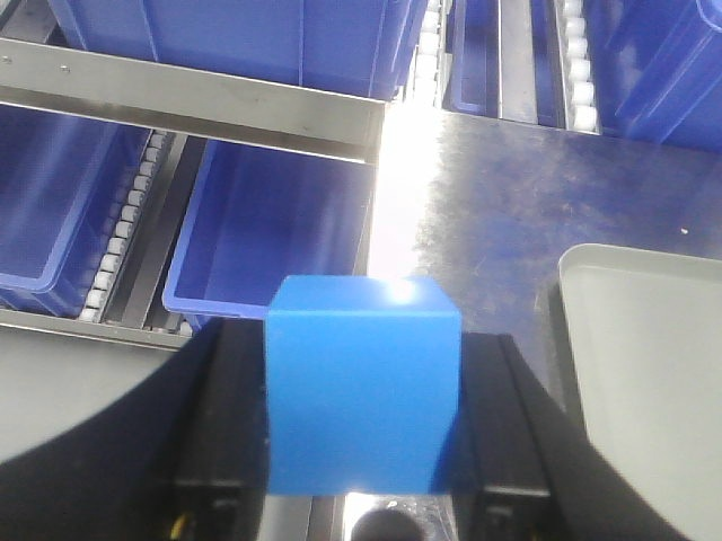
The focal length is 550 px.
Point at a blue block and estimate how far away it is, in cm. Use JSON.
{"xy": [361, 383], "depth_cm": 9.3}
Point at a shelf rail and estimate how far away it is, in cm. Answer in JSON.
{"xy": [193, 100], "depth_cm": 55.4}
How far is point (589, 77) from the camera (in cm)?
60.4
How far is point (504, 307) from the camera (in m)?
0.38
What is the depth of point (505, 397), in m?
0.09
